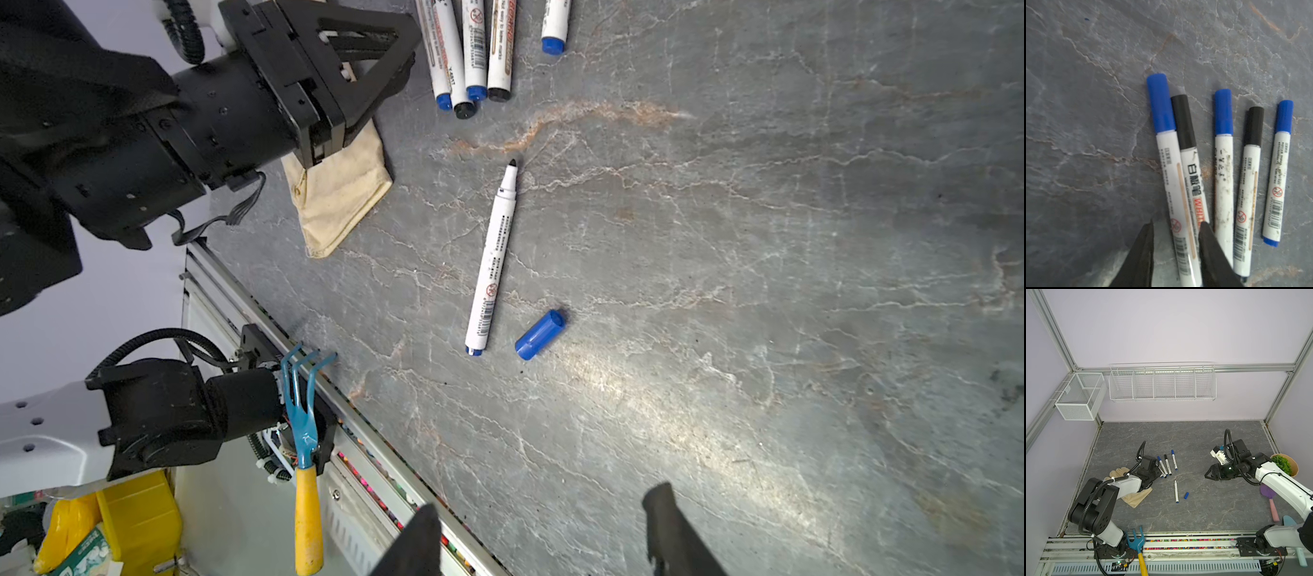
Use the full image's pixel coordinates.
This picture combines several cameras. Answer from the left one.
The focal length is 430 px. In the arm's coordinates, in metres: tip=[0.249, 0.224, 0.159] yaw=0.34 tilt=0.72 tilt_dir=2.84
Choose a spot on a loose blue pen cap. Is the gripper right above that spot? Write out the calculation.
Loose blue pen cap: at (540, 335)
Where the gripper would land: (711, 374)
Gap right in the picture ~ -0.096 m
Gap up in the picture ~ 0.011 m
Picture right, in the arm's axes = (cos(yaw), sin(yaw)) = (cos(0.34), sin(0.34)) = (0.943, 0.333)
Picture up, in the arm's axes = (-sin(yaw), cos(yaw)) = (-0.333, 0.943)
Move = gap right * picture right + gap up * picture up = -0.096 * (0.943, 0.333) + 0.011 * (-0.333, 0.943) = (-0.094, -0.022) m
Goal = tip + move = (0.249, 0.224) + (-0.094, -0.022) = (0.155, 0.202) m
Distance to move = sqrt((-0.094)**2 + (-0.022)**2) = 0.097 m
Lined up (within 0.02 m)? 0.097 >= 0.02, so no
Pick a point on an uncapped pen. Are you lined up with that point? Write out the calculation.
Uncapped pen: at (493, 258)
Where the gripper would land: (711, 374)
Gap right in the picture ~ -0.132 m
Gap up in the picture ~ 0.053 m
Picture right, in the arm's axes = (cos(yaw), sin(yaw)) = (cos(0.34), sin(0.34)) = (0.943, 0.333)
Picture up, in the arm's axes = (-sin(yaw), cos(yaw)) = (-0.333, 0.943)
Move = gap right * picture right + gap up * picture up = -0.132 * (0.943, 0.333) + 0.053 * (-0.333, 0.943) = (-0.142, 0.006) m
Goal = tip + move = (0.249, 0.224) + (-0.142, 0.006) = (0.107, 0.230) m
Distance to move = sqrt((-0.142)**2 + 0.006**2) = 0.142 m
Lined up (within 0.02 m)? 0.142 >= 0.02, so no
